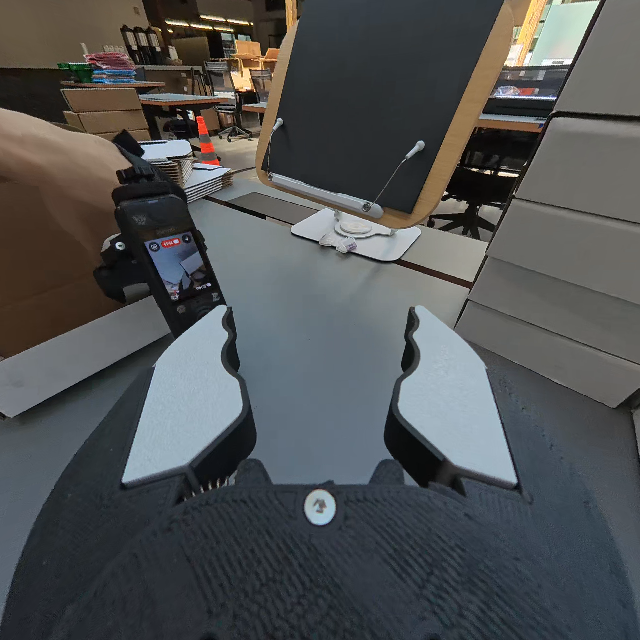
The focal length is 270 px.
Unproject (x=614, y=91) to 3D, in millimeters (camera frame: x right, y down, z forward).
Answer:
(173, -134, 157)

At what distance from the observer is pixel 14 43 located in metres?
4.18

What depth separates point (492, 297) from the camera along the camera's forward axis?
0.27 metres

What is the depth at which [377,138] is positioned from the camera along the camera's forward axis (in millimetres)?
348

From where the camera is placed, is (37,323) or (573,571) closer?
(573,571)

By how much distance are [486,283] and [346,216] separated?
373mm

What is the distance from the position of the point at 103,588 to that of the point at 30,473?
26.7 cm

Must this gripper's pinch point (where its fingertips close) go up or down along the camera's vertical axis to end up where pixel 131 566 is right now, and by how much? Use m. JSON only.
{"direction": "down", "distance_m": 0.047}

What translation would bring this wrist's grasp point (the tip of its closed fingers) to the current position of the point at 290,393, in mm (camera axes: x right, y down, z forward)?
(-30, 79, 119)

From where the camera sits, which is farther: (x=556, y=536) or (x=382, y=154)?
(x=382, y=154)

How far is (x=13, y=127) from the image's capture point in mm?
180

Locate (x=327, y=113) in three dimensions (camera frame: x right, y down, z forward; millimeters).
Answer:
(10, -298, 387)

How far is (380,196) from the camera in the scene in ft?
1.16

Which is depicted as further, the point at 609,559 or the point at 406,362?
the point at 406,362

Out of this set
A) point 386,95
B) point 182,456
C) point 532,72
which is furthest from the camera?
point 532,72

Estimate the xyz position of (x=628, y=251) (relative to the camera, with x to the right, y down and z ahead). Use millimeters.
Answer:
(215, -48, 187)

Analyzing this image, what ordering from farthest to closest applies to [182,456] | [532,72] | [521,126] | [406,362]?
[532,72], [521,126], [406,362], [182,456]

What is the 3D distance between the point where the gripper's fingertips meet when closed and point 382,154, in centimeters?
29.9

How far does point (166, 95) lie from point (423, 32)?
155.92 inches

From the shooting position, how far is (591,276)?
0.681 ft

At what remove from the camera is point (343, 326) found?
0.34m

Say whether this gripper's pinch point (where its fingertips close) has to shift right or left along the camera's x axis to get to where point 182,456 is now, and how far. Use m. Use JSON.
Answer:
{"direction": "left", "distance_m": 0.032}

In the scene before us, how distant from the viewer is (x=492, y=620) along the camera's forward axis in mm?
38

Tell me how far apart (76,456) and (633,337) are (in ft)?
1.13

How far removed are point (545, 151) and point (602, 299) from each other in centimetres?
12.5

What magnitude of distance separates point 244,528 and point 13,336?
38.4cm

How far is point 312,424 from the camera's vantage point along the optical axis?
0.24 meters
